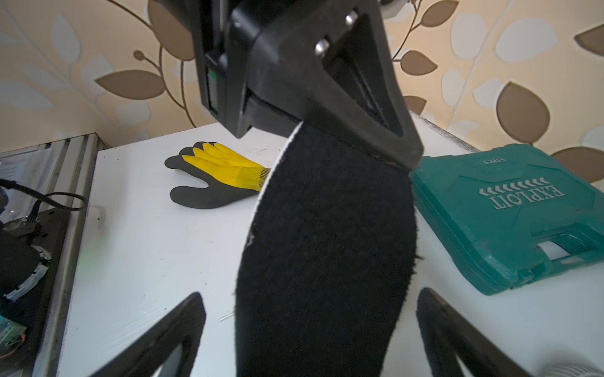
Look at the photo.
In terms of distance from the camera, does the point at (x=328, y=111) exceed the point at (x=464, y=255)? Answer yes or no.
Answer:
no
Give the depth of the point at (x=270, y=193) relative to the camera. No need to be exact.
Answer:
0.08 m
Give me the range from the camera to the point at (x=300, y=174). No need to be exact.
Answer:
0.08 m
